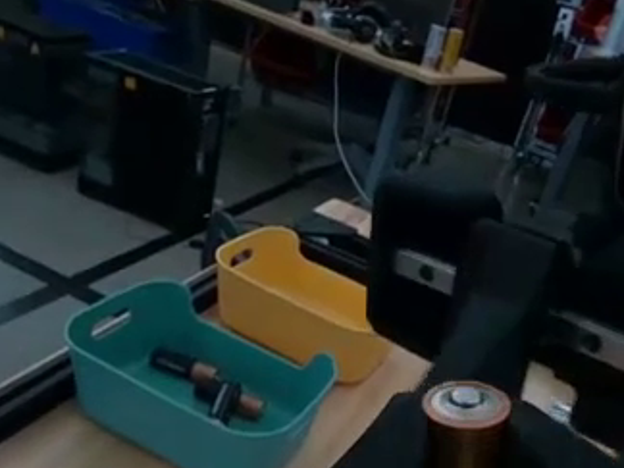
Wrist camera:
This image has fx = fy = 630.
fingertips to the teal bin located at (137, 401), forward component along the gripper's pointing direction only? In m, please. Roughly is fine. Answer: 0.22 meters
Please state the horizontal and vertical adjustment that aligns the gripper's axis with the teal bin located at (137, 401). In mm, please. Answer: 160 millimeters left, 111 millimeters down
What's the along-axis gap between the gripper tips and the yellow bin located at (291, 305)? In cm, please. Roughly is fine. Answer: 34 centimeters
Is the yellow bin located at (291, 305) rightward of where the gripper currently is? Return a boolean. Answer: false
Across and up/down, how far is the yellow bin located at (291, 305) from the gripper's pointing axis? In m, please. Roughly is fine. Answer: 0.09 meters left, 0.09 meters down
